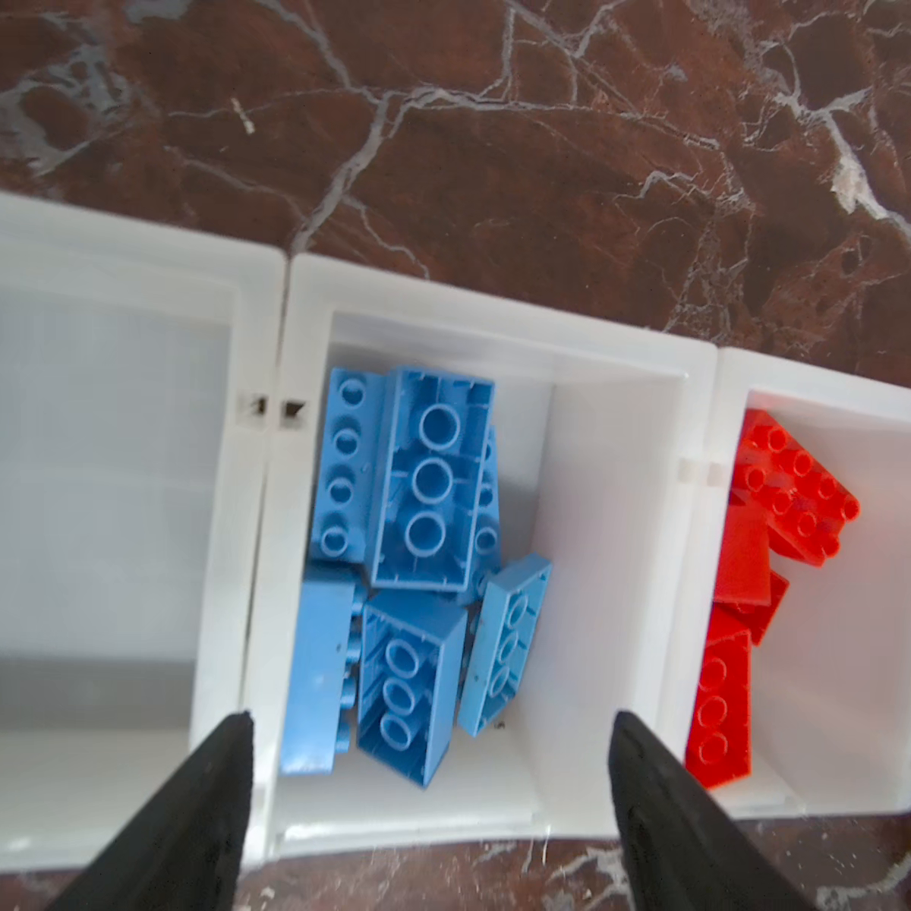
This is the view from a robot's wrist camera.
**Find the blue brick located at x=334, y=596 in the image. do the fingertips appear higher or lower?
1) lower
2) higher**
1

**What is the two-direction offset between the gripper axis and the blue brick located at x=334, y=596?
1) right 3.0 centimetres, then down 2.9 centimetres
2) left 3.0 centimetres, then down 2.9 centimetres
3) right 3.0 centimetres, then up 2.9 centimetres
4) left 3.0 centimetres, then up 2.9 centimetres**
2

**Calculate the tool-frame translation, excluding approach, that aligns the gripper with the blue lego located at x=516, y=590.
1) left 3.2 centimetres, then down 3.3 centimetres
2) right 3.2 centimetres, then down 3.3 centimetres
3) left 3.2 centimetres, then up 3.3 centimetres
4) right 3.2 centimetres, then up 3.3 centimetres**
2

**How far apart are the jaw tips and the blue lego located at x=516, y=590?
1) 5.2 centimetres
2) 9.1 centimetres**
2

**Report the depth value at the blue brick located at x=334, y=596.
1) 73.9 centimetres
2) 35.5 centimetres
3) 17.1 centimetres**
3

